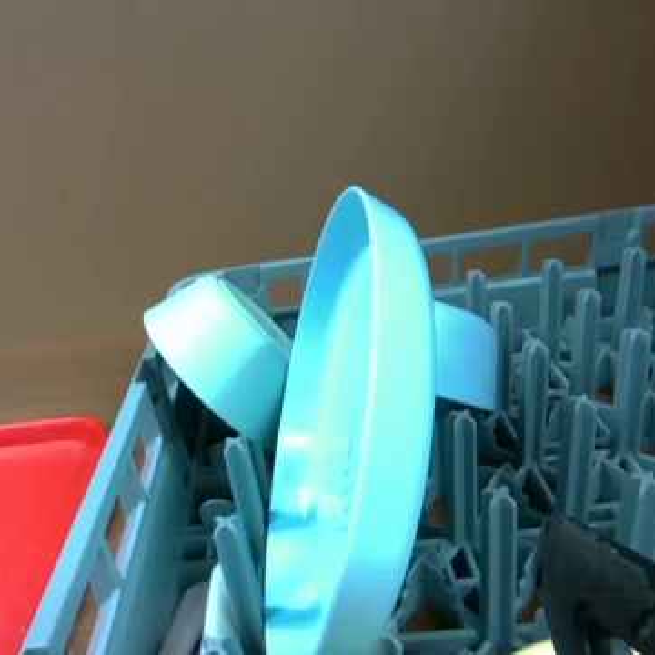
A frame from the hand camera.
The camera is separated from the cup at 221,355 by 12.6 in.
For alignment with the cup at 221,355, the direction of travel is left.
